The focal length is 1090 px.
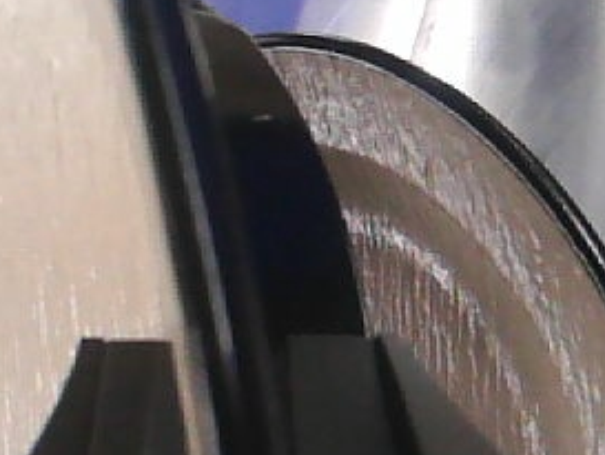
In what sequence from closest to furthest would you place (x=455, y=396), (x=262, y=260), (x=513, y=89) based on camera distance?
1. (x=262, y=260)
2. (x=455, y=396)
3. (x=513, y=89)

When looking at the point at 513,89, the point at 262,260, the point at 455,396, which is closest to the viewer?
the point at 262,260

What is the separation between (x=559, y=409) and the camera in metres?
0.256

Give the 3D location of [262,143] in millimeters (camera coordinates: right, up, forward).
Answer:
(-5, 11, 137)

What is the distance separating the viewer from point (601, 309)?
0.245 meters

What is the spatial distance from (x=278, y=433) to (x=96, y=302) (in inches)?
3.12

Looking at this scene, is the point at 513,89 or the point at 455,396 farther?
the point at 513,89

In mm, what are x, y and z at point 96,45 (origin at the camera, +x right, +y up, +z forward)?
(-27, 24, 142)

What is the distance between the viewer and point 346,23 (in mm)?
561

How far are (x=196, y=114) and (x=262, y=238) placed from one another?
0.130 feet

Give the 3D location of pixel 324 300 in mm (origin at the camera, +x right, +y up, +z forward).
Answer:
(2, -8, 127)

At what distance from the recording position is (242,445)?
0.289 feet

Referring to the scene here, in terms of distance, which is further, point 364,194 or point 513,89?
point 513,89

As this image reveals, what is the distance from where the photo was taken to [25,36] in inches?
6.66

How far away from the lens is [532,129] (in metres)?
0.443

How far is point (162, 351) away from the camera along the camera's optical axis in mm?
103

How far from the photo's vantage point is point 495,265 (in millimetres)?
279

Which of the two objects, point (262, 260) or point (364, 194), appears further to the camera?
point (364, 194)

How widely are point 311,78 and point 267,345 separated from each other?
0.186 m

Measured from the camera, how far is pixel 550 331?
10.44 inches

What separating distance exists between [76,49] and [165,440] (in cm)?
7.6

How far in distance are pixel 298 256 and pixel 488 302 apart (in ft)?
0.514
